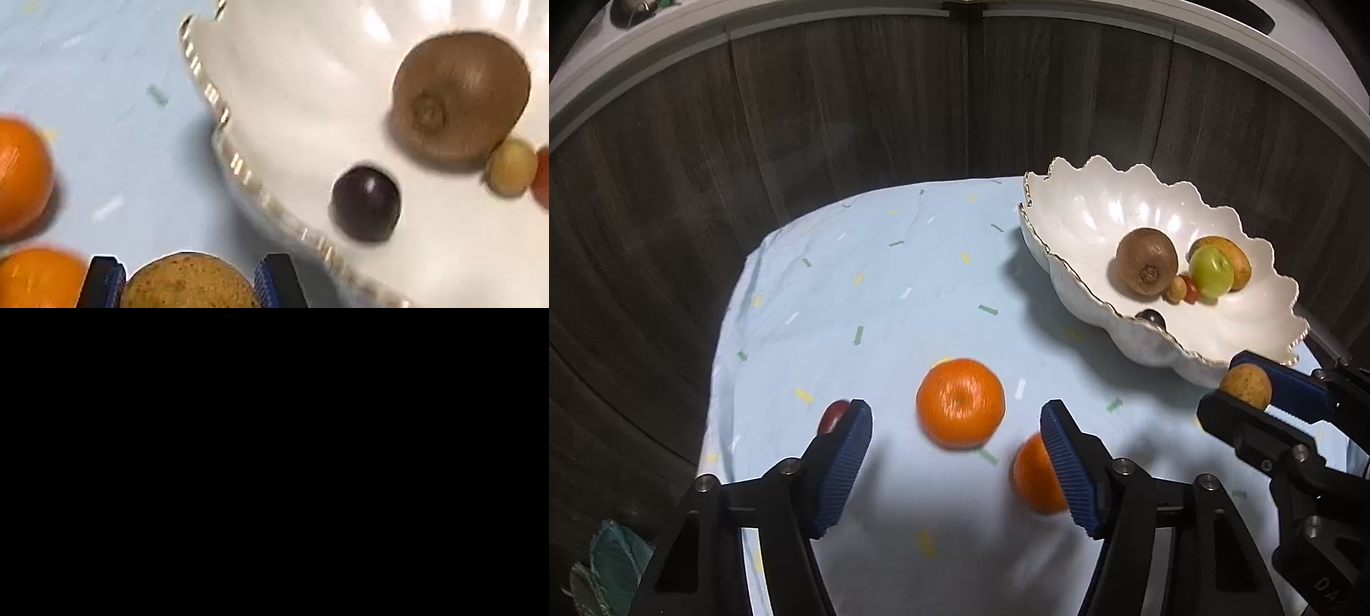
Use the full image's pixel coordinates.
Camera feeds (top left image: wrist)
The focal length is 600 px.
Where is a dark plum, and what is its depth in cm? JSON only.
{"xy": [367, 203], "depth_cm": 20.4}
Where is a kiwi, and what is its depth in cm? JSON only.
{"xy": [462, 94], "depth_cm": 21.4}
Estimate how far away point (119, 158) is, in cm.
26.5
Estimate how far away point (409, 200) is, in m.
0.231
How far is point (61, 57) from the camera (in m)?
0.318
